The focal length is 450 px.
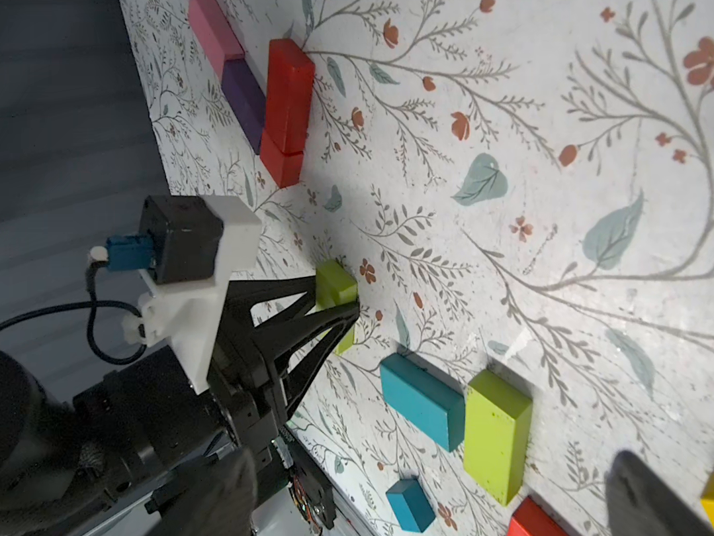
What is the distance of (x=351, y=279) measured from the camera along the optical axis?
314mm

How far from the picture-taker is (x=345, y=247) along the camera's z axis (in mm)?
309

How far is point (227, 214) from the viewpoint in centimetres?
21.9

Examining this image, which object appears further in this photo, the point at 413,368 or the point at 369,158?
the point at 413,368

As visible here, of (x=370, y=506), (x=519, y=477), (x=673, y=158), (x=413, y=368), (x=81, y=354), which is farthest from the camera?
(x=81, y=354)

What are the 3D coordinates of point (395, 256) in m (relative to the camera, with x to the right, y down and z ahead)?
(0.024, -0.007, 0.263)

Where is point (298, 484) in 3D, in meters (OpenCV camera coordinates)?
(-0.062, 0.233, 0.569)

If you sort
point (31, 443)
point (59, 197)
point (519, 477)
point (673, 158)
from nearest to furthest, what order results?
point (673, 158) → point (31, 443) → point (519, 477) → point (59, 197)

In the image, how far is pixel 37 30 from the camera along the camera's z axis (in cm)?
56.7

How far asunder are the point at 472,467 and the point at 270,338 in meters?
0.132

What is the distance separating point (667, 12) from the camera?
10.8cm

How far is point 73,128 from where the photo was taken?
622 millimetres

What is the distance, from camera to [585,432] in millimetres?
188

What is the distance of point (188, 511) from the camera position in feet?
0.283

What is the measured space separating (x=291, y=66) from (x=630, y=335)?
8.59 inches

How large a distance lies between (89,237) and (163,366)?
0.497 meters

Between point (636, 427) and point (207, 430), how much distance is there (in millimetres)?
212

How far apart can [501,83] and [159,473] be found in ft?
0.792

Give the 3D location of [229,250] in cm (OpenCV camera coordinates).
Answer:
(-5.7, -0.9, 22.4)

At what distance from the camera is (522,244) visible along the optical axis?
0.181 m

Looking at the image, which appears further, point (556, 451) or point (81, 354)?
point (81, 354)

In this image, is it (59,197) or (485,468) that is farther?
(59,197)

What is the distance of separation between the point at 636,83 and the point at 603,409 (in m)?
0.122
